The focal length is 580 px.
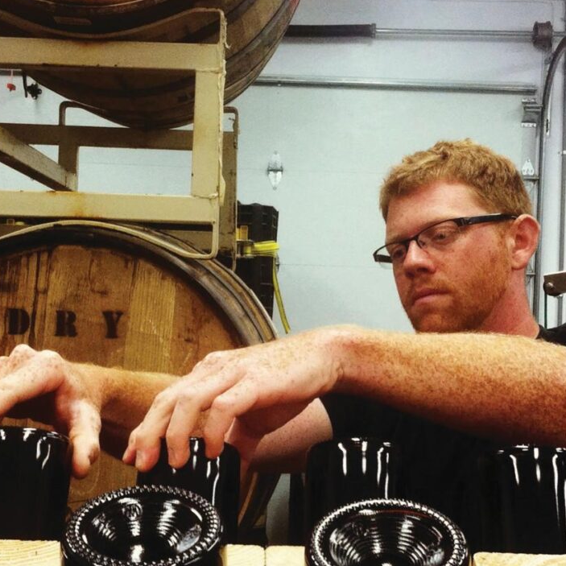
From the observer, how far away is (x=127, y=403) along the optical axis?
1.25 m

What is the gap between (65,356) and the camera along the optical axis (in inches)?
60.7

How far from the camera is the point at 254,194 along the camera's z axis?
4887 mm

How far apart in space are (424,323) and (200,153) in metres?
0.82

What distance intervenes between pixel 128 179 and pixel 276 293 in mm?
1540

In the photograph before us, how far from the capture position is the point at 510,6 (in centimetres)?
499

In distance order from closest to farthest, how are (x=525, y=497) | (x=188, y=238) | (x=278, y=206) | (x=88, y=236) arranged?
(x=525, y=497)
(x=88, y=236)
(x=188, y=238)
(x=278, y=206)

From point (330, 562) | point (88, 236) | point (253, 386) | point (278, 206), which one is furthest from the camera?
point (278, 206)

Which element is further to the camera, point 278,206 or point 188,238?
point 278,206

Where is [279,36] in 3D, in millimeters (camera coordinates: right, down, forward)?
(-12, -915, 2170)

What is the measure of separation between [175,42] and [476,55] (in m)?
4.09

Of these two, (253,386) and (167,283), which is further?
(167,283)

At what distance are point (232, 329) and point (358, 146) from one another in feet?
12.2

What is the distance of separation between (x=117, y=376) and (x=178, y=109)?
4.04 feet

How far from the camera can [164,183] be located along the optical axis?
4740 millimetres

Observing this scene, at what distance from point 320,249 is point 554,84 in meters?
2.43

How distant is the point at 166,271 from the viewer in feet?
5.07

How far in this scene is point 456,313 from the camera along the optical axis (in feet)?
5.67

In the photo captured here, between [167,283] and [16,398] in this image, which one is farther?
[167,283]

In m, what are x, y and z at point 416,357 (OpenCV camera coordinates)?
(0.22, 0.12, 0.94)

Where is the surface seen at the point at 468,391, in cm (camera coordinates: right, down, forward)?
(30, 18, 94)

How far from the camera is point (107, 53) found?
1.52 meters

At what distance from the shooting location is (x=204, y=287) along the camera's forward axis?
151 cm
